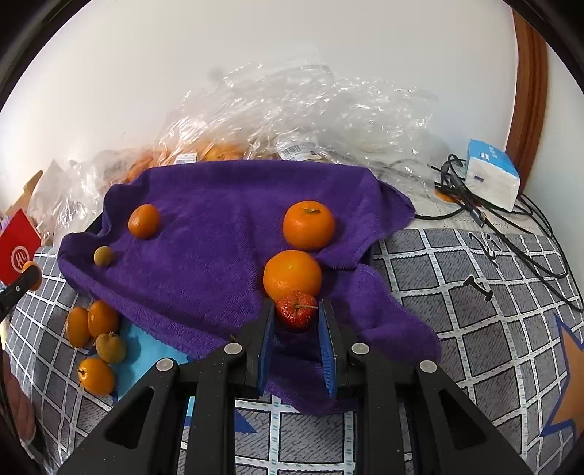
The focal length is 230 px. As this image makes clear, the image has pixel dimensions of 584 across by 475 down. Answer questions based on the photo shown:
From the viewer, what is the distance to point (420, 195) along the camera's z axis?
243 mm

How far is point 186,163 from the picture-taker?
274 mm

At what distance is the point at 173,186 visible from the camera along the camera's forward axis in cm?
27.8

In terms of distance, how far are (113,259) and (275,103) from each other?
0.312 meters

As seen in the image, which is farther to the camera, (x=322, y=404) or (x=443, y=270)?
(x=443, y=270)

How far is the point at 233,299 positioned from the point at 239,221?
0.091m

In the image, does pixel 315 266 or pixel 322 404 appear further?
pixel 315 266

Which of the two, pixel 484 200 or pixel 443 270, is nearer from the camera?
pixel 443 270

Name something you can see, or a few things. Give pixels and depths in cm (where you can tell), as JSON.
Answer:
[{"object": "brownish fruit", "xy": [111, 348]}, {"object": "little tan round fruit", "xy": [103, 255], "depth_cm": 17.8}, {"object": "white-and-blue box", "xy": [492, 175]}, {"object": "stem", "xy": [312, 211], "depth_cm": 17.0}, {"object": "small red fruit", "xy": [295, 310], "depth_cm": 10.8}, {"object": "smaller mandarin", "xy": [143, 221], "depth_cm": 20.1}]

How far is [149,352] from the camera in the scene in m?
0.132

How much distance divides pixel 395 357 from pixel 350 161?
0.775 ft

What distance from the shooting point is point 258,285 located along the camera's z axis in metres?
0.161

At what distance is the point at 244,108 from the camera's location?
30.2 cm

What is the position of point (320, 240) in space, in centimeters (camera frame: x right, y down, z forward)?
(1.9, -0.6, 17.2)

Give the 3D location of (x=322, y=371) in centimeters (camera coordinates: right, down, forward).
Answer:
(1.2, 5.7, 9.2)

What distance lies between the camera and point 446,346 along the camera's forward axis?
11.9cm

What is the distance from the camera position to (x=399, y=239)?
192 mm

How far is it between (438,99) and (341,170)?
11.13 inches
